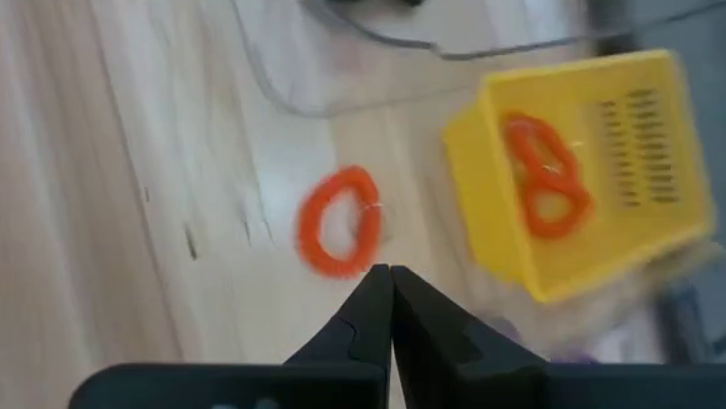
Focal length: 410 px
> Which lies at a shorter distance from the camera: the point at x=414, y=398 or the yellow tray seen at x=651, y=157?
point at x=414, y=398
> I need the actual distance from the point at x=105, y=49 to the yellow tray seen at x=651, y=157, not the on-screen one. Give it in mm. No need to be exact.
321
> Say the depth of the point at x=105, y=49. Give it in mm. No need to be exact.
181
